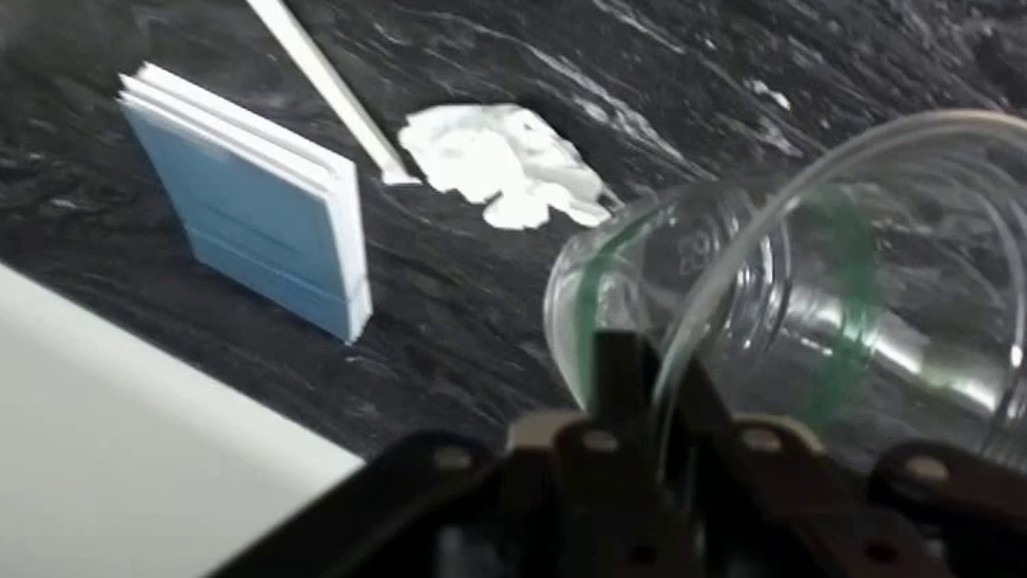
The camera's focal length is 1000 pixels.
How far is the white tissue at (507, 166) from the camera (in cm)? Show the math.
True size ≈ 4.7 cm
Endpoints: (485, 202), (539, 117)
Size in pixels = √((539 - 485)² + (202 - 117)²) = 101 px
Distance from the camera = focal length × true size / size in pixels = 1000 × 4.7 / 101 = 46.5 cm
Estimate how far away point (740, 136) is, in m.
0.412
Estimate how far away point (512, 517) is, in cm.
12.0
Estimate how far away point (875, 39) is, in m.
0.338
